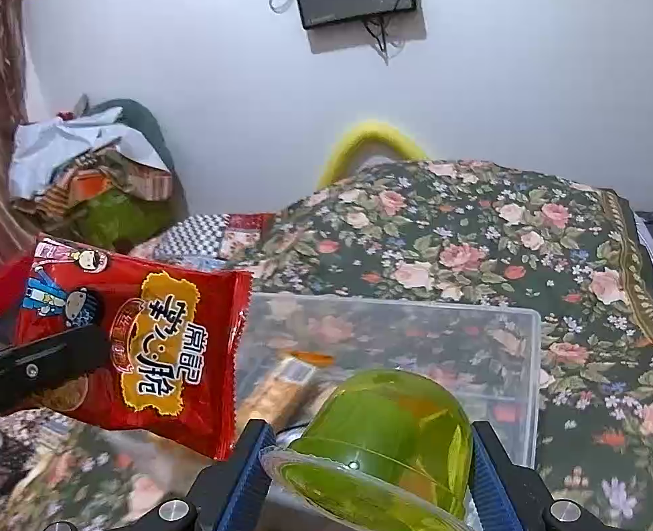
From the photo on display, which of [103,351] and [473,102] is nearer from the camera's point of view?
[103,351]

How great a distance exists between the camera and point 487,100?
130.9cm

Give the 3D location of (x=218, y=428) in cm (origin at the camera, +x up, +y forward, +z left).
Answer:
(-7.6, 18.3, 5.3)

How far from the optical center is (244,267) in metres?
0.660

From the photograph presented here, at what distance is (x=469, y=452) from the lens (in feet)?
0.289

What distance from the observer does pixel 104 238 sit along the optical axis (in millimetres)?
1464

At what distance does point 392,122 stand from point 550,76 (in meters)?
0.599

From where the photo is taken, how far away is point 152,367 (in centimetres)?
16.8

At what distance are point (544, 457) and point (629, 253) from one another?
38.9cm

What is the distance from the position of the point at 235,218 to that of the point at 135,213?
744 mm

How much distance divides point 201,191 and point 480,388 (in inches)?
67.83

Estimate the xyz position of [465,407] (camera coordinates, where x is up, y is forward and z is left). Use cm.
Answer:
(-10.1, 27.4, -10.0)

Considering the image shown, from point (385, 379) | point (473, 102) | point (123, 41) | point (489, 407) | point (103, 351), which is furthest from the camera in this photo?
point (123, 41)

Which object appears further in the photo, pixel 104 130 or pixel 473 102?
pixel 104 130

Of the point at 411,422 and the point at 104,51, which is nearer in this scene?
the point at 411,422

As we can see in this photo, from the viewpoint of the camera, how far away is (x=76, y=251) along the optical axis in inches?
6.23

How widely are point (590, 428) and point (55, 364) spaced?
31.0 cm

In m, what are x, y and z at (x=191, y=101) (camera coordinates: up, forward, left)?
(0.703, 1.591, 0.572)

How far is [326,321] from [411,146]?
1290 mm

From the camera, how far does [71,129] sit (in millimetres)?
1487

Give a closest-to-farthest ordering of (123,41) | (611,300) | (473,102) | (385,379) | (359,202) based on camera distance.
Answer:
1. (385,379)
2. (611,300)
3. (359,202)
4. (473,102)
5. (123,41)

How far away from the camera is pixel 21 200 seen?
1402 millimetres

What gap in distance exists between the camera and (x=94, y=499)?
0.270 m
